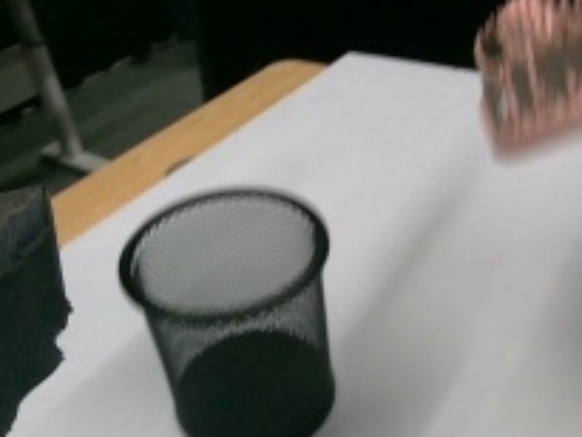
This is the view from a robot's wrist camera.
Would you say pixel [191, 92] or pixel [63, 205] is farther from the camera? pixel [191, 92]
Please tell me whether pixel [452, 302] or pixel [92, 9] is farther from the camera. pixel [92, 9]
Range to pixel [163, 15] in m? 2.41
Tell me the distance between pixel [92, 9] and pixel [163, 15]. (in m) 0.34
Give an estimate of the distance between pixel [452, 302] and pixel [63, 205]. (in m) 0.34
Need depth of pixel [66, 61] from the camera. (in m) 2.11
From the camera's point of view, is pixel [92, 26] more than 4 metres away? nope
